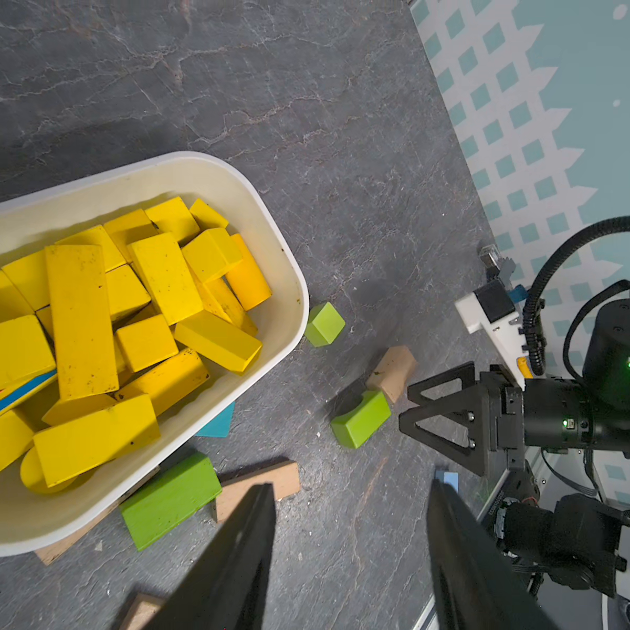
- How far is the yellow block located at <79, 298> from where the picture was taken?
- Approx. 22.4 centimetres.
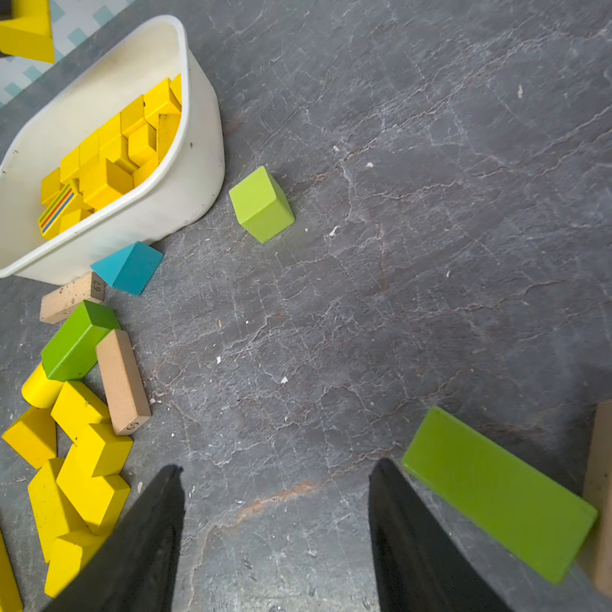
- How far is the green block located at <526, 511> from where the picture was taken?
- Approx. 12.5 centimetres.
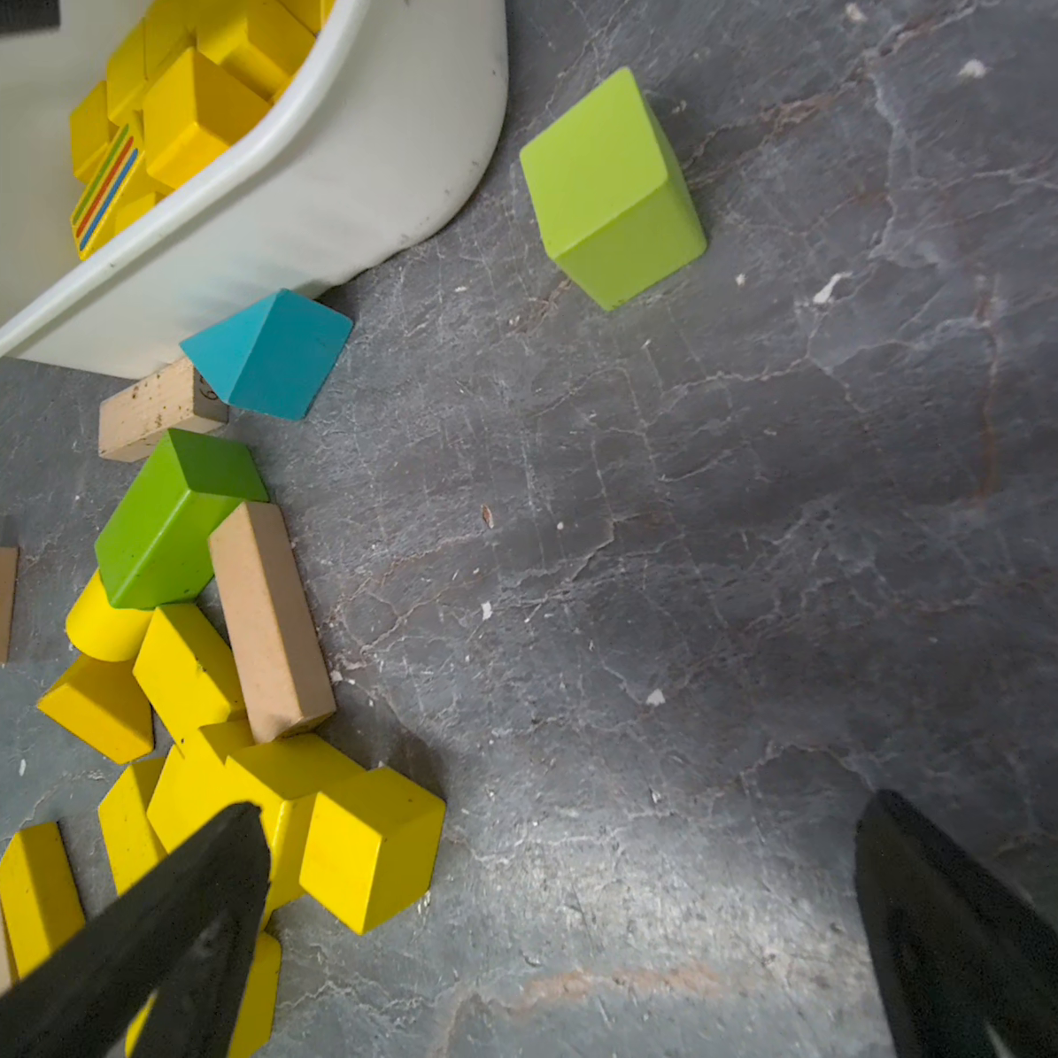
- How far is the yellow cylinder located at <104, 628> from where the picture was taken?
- Approx. 22.6 centimetres.
